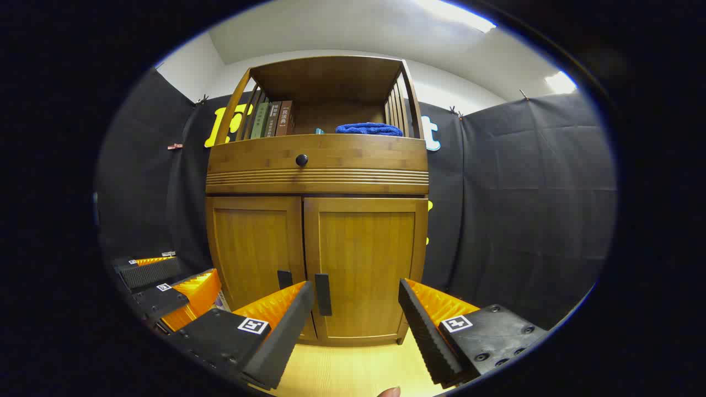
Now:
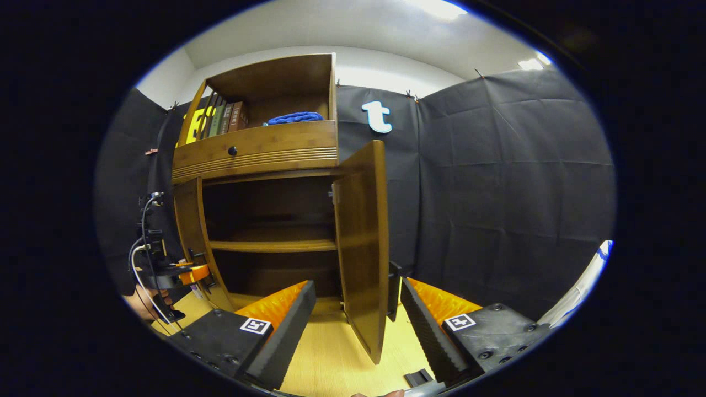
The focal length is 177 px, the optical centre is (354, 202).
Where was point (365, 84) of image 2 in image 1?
hidden
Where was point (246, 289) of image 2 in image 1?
hidden
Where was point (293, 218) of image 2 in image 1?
hidden
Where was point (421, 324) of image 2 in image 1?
on the gripper
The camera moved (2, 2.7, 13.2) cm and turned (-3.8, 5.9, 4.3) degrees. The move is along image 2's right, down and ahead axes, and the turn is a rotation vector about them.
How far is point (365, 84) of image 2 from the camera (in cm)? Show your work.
Match in image 1: hidden, so can't triangulate
Depth ~ 103.5 cm
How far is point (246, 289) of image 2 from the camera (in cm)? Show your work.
Match in image 1: hidden, so can't triangulate
Depth ~ 61.1 cm
